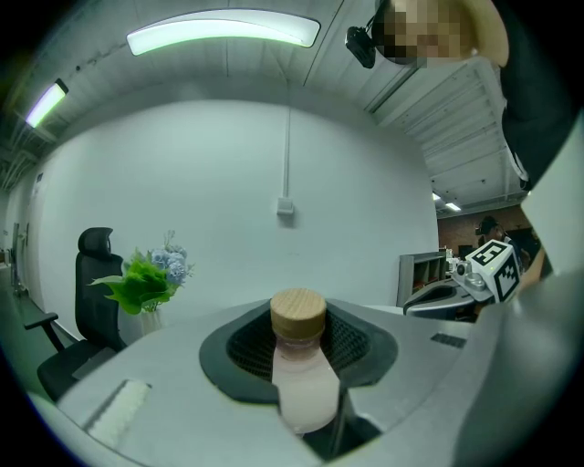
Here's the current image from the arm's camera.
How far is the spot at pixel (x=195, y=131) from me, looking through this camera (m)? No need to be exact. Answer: 0.66 m
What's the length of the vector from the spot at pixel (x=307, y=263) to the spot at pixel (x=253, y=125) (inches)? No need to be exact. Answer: 38 in
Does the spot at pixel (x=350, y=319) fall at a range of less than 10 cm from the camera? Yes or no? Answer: yes
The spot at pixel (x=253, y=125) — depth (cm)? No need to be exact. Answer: 76 cm
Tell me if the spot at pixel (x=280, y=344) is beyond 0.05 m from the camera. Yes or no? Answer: yes
